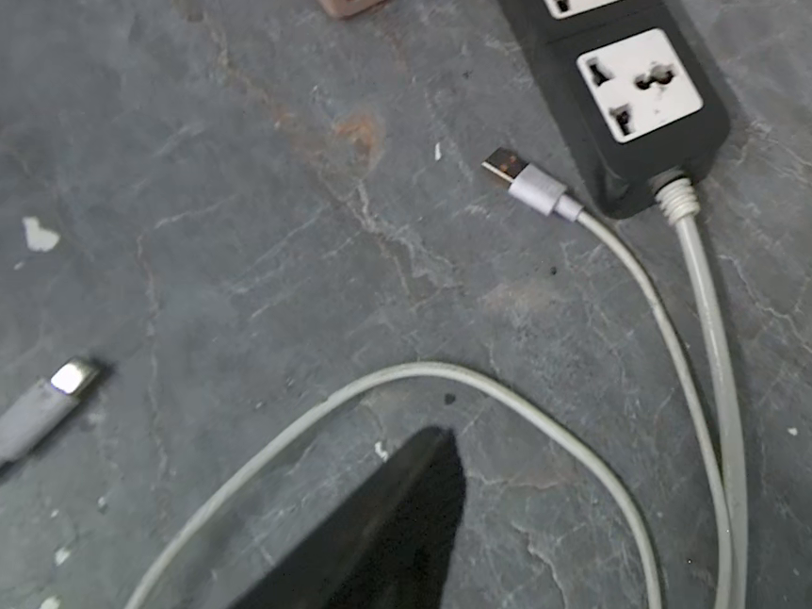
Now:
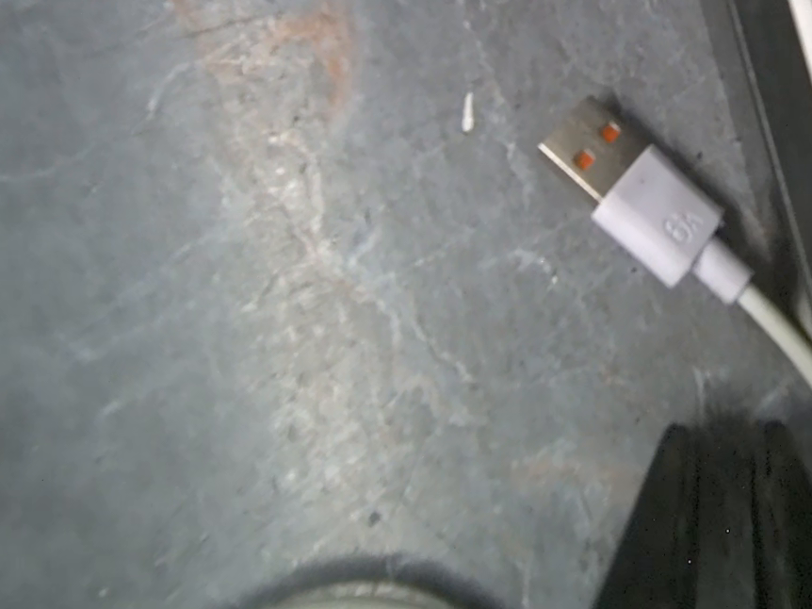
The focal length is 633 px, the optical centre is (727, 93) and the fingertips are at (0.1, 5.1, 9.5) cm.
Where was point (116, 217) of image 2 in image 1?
[253, 222]
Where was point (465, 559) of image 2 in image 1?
[458, 348]
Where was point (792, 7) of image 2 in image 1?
[579, 67]
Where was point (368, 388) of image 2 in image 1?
[399, 279]
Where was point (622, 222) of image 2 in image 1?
[522, 189]
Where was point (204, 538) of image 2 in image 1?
[316, 365]
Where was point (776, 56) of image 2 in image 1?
[575, 83]
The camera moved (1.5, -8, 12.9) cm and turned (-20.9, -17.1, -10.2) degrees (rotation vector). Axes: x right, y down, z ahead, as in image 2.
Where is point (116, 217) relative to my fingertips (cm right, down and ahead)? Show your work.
In image 1: (253, 222)
Lens distortion: small
With the camera's turn undone = (253, 222) rotated by (20.9, 17.1, 10.2) degrees = (503, -73)
Parallax in x = 503 - 116 = 387 px
Pixels from centre = 503 - 727 = -224 px
Depth = (focal length * move right - pixels from centre * move ahead) / parallax = (633 * 1.5 - (-224) * 12.9) / 387 = (949.5 - (-2889.6)) / 387 = 3839.1 / 387 = 9.9 cm
Right of the camera = (x - centre x) * depth / focal length = (116 - 727) * 9.9 / 633 = -9.6 cm
Down from the camera = (y - centre y) * depth / focal length = (217 - 93) * 9.9 / 633 = 1.9 cm
From the fingertips = (right, down, depth) - fingertips = (-9.6, 1.9, 9.9) - (0.1, 5.1, 9.5) = (-9.7, -3.2, 0.4) cm
Between the fingers? no
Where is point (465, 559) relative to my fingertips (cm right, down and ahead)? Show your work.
In image 1: (458, 348)
Lens distortion: small
With the camera's turn undone = (458, 348) rotated by (20.9, 17.1, 10.2) degrees = (656, 66)
Parallax in y = 66 - 559 = -493 px
Pixels from centre = 66 - 93 = -27 px
Depth = (focal length * move down - pixels from centre * move ahead) / parallax = (633 * (-8) - (-27) * 12.9) / (-493) = (-5064 - (-348.3)) / (-493) = -4715.7 / (-493) = 9.6 cm
Right of the camera: about -3.9 cm
Down from the camera: about 6.6 cm
From the fingertips = (right, down, depth) - fingertips = (-3.9, 6.6, 9.6) - (0.1, 5.1, 9.5) = (-4.0, 1.5, 0.1) cm
Between the fingers? maybe
